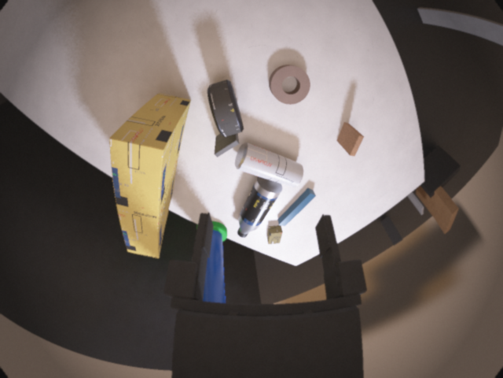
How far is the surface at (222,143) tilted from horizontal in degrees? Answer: 89 degrees
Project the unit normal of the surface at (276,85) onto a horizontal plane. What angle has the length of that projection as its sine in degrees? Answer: 0 degrees
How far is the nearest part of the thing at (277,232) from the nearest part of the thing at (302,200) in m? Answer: 0.02 metres
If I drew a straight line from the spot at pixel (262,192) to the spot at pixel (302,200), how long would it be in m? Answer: 0.14 metres
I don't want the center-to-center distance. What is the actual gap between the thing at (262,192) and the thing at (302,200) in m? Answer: 0.06 metres
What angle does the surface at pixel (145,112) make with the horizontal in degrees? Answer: 90 degrees
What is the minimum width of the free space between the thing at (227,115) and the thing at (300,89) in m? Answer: 0.06 metres
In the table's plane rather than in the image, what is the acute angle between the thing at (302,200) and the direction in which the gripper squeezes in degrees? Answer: 60 degrees
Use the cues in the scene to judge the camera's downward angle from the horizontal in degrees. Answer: 47 degrees
